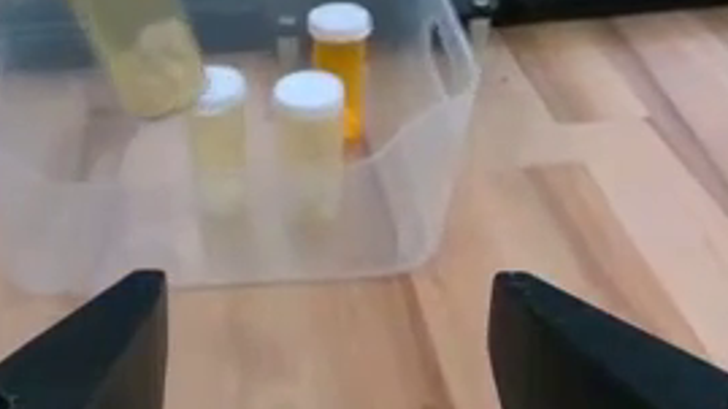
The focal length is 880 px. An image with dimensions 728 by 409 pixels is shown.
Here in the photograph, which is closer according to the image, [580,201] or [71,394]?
[71,394]

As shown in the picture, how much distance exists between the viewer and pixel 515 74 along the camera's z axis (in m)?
0.47

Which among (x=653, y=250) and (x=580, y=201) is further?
(x=580, y=201)

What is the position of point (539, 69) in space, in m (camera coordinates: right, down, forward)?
(0.091, -0.072, 0.475)

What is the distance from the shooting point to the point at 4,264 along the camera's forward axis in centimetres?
33.2

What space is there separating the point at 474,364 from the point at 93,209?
0.482ft

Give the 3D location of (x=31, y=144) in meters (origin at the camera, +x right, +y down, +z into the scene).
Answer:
(-0.152, -0.027, 0.385)

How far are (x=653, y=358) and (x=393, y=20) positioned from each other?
346 millimetres

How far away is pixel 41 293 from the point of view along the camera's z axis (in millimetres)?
337

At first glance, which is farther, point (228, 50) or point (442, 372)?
point (228, 50)

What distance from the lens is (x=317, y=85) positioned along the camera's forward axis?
33.6 cm

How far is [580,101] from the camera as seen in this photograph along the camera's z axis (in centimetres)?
45.1

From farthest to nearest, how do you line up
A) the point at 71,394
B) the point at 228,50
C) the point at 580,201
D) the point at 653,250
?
the point at 228,50, the point at 580,201, the point at 653,250, the point at 71,394

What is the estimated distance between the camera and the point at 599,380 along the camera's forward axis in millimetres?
83

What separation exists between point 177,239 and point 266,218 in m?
0.04

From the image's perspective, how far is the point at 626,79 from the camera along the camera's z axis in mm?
468

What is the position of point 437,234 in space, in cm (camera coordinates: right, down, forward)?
(2.7, 1.1, 34.9)

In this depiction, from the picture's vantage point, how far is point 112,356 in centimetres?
7.8

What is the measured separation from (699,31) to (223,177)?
321 millimetres

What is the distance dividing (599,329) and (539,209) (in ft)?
0.97

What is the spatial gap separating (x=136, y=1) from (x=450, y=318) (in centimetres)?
18.9

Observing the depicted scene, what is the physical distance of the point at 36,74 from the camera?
1.310 ft

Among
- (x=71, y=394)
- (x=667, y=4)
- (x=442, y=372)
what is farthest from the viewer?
(x=667, y=4)
